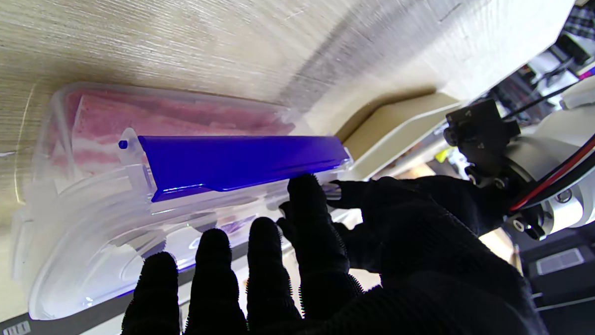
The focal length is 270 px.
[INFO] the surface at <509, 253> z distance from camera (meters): 2.121
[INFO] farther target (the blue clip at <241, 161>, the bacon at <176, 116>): bacon
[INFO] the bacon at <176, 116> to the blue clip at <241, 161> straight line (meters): 0.063
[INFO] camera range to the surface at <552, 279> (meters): 3.062
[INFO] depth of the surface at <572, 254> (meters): 3.021
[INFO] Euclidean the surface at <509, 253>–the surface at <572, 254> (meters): 1.663
